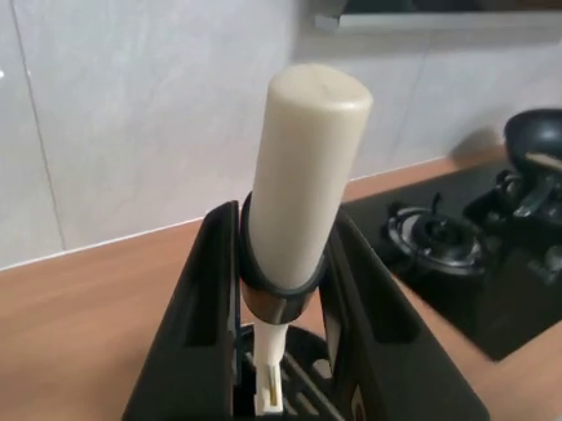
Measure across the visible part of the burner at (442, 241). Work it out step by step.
Physical size: about 18.0 cm
Endpoints: (387, 228), (483, 252)
Size in the image = sqrt((483 - 387)^2 + (252 - 228)^2) = 99 px
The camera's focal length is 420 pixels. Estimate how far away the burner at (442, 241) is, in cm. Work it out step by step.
Distance from the camera = focal length * physical size / size in the image = 420 * 18.0 / 99 = 76.4 cm
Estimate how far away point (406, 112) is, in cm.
93.7
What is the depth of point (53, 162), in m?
0.61
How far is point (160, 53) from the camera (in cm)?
59.4
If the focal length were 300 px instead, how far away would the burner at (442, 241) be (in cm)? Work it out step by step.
Distance from the camera = focal length * physical size / size in the image = 300 * 18.0 / 99 = 54.5 cm
